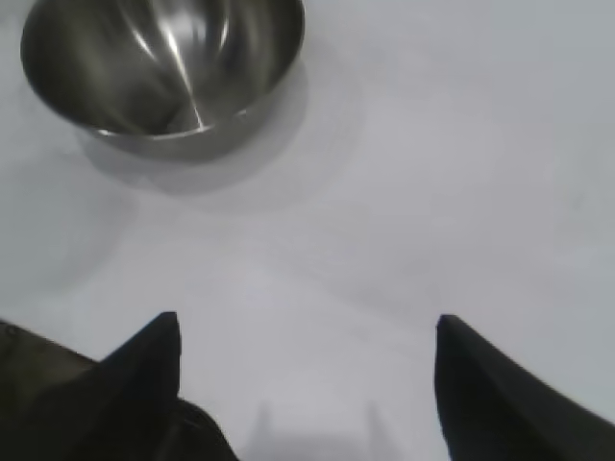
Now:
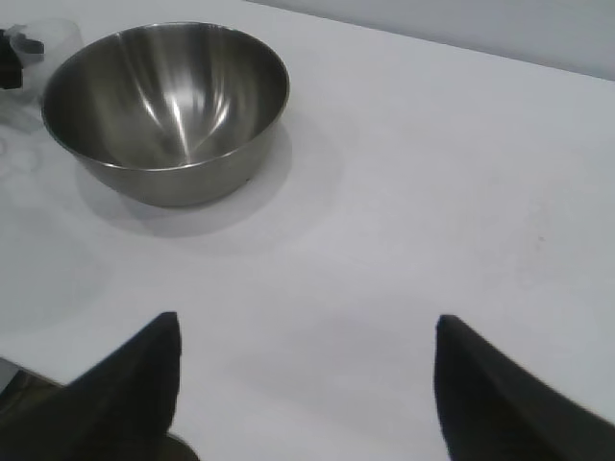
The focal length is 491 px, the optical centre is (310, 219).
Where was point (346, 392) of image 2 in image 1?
[368, 367]
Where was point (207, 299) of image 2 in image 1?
[221, 266]
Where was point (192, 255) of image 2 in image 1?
[203, 216]
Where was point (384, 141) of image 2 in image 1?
[414, 71]
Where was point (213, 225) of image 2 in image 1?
[224, 180]
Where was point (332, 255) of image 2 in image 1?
[353, 215]
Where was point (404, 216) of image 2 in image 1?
[433, 166]
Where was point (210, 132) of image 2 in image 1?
[216, 62]
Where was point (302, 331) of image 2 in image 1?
[322, 302]
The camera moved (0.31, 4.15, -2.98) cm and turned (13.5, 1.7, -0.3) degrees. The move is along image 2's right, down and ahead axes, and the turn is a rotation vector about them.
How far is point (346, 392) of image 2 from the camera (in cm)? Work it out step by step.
Same point in image 1: (368, 367)
Lens distortion: small
With the camera's turn undone = (368, 367) rotated by (-13.5, -1.7, 0.3) degrees = (358, 505)
Shift in y = 505 − 392 = 113 px
Pixels from centre = 505 − 219 = 286 px
Depth = (focal length × move down − pixels from centre × move ahead) / shift = (491 × 4.15 − 286 × (-2.98)) / 113 = (2037.65 − (-852.28)) / 113 = 2889.93 / 113 = 25.6 cm
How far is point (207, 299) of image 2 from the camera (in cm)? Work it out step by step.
Same point in image 1: (221, 266)
Lens distortion: small
With the camera's turn undone = (221, 266) rotated by (-13.5, -1.7, 0.3) degrees = (200, 388)
Shift in y = 388 − 299 = 89 px
Pixels from centre = 388 − 219 = 169 px
Depth = (focal length × move down − pixels from centre × move ahead) / shift = (491 × 4.15 − 169 × (-2.98)) / 89 = (2037.65 − (-503.62)) / 89 = 2541.27 / 89 = 28.6 cm
